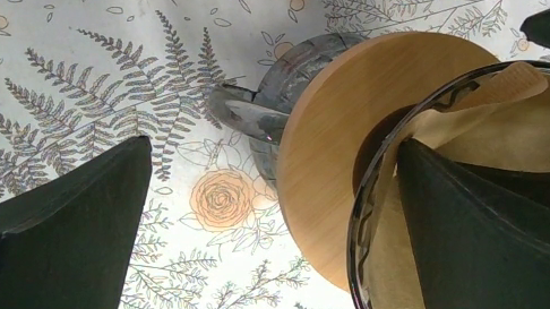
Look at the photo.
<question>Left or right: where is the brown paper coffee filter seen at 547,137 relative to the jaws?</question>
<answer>right</answer>
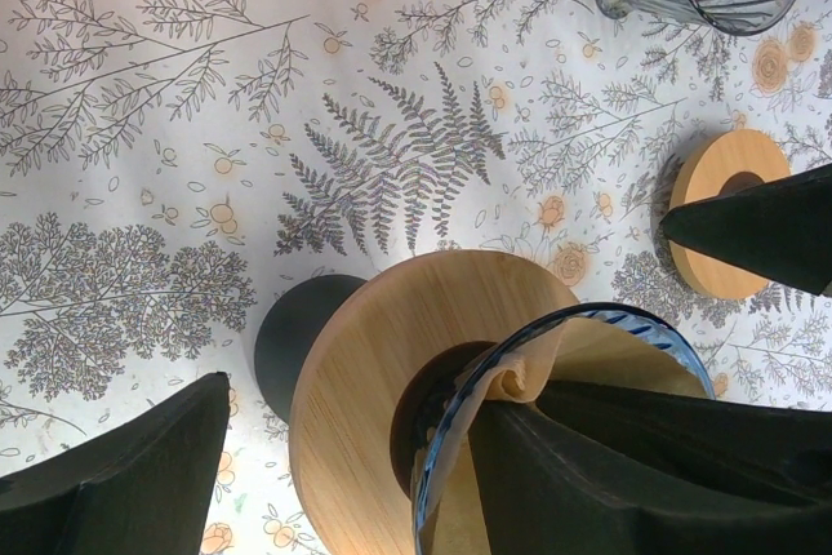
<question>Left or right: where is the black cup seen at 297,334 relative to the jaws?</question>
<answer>left</answer>
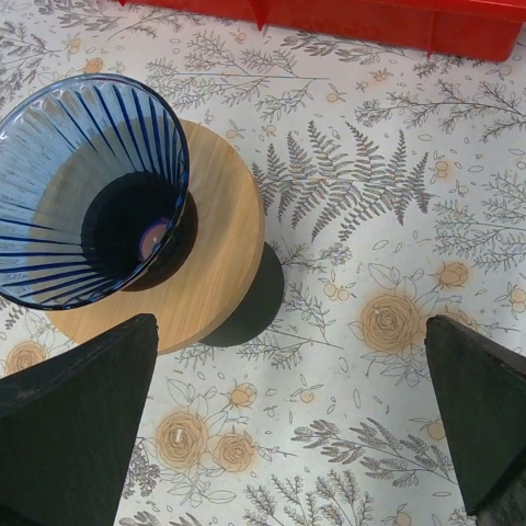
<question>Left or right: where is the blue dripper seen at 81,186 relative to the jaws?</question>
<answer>left</answer>
